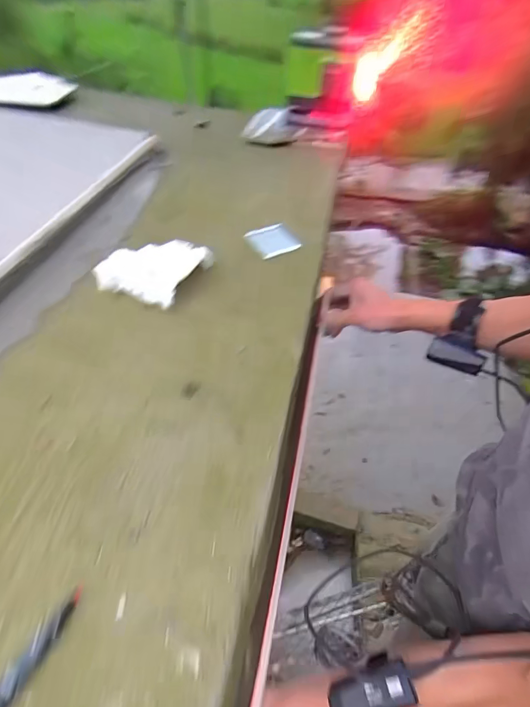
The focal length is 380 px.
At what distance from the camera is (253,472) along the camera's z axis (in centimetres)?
23.8

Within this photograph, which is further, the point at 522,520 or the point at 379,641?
the point at 379,641

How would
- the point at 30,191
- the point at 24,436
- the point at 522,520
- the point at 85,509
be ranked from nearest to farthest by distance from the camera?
the point at 85,509 < the point at 24,436 < the point at 522,520 < the point at 30,191

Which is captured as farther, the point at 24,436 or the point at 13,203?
the point at 13,203

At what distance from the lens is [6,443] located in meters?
0.25

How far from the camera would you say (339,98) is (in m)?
0.62

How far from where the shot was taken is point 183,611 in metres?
0.18

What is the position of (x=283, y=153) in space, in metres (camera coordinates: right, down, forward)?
(0.030, -0.321, 0.621)

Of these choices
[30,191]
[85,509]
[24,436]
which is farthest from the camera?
[30,191]

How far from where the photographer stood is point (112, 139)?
1.900ft

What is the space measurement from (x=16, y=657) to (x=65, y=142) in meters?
0.66

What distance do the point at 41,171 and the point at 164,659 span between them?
0.75 m

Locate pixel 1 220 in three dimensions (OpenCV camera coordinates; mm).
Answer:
(-532, -266, 792)

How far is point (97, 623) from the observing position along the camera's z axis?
180 millimetres

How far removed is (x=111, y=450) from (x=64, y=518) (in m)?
0.05

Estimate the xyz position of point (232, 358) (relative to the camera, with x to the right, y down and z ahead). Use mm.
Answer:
(-26, 5, 306)

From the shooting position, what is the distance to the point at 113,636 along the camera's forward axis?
0.579ft

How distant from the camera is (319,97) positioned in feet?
1.98

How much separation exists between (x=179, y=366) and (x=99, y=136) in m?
0.47

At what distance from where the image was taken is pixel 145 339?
0.31m

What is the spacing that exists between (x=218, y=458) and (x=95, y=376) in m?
0.12

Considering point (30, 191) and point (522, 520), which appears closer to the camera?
point (522, 520)

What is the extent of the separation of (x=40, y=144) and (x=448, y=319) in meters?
0.68
